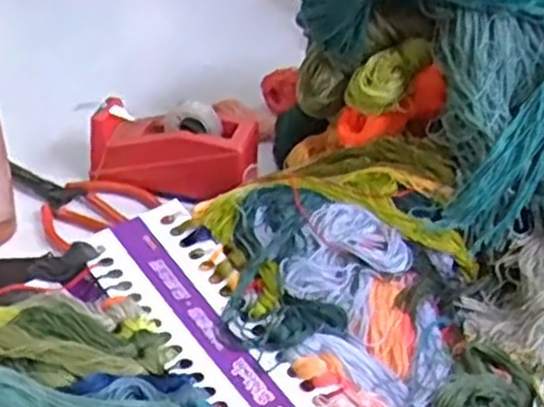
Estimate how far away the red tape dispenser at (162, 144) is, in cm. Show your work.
Endpoints: (90, 136), (257, 162)
Physical size ≈ 15.8 cm
Size in pixels = √((257 - 90)² + (162 - 136)²) = 169 px
Focal length ≈ 780 px
Depth = focal length × physical size / size in pixels = 780 × 15.8 / 169 = 72.9 cm
